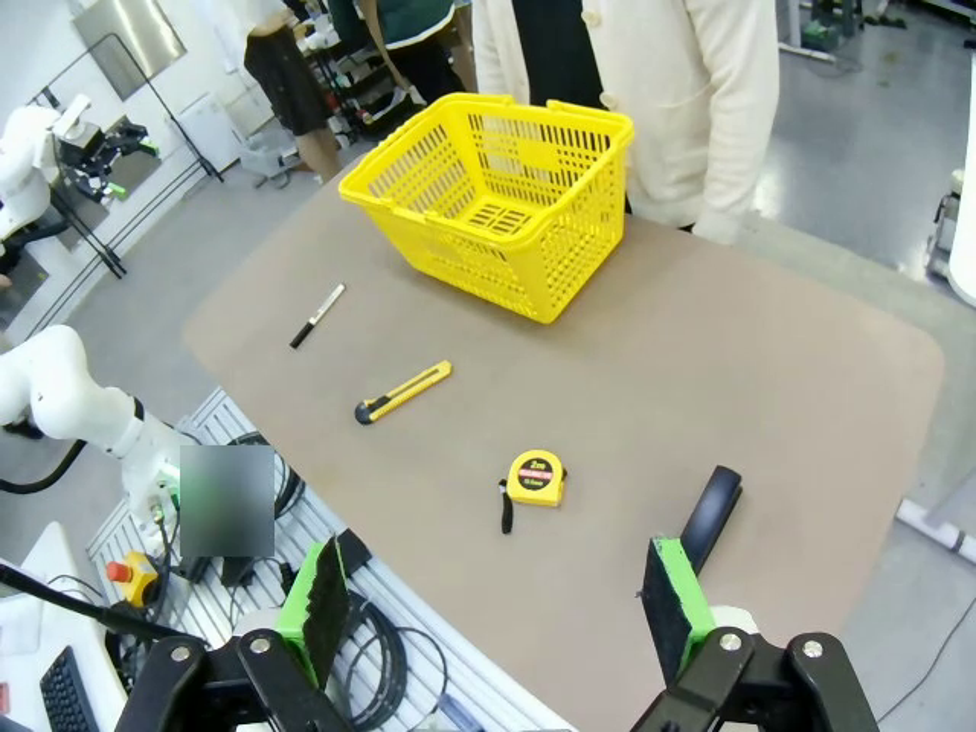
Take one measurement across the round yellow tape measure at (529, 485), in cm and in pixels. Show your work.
Physical span ≈ 7.4 cm
Edge pixels: (504, 499), (563, 467)
Apparent span = √((563 - 504)² + (499 - 467)²) = 67 px
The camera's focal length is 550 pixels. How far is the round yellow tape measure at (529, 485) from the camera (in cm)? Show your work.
Distance from the camera = focal length × physical span / apparent span = 550 × 7.4 / 67 = 60.7 cm
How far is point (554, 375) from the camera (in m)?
0.68
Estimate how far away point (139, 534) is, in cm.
93.1
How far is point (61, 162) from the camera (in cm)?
66.1
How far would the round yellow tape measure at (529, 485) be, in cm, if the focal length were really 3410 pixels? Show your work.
Distance from the camera = focal length × physical span / apparent span = 3410 × 7.4 / 67 = 376.6 cm
